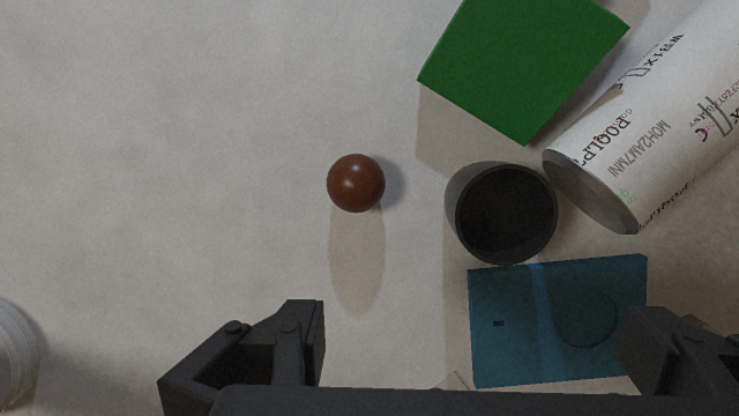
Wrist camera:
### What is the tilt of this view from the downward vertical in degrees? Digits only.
11

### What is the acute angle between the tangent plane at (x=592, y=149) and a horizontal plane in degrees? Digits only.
49

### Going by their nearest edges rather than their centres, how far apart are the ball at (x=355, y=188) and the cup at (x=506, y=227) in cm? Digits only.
3.6

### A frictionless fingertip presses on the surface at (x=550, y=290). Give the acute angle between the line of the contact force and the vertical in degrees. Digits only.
0

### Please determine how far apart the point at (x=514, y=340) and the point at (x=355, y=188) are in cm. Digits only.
15.0

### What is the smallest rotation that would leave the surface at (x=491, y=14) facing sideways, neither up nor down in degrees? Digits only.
63

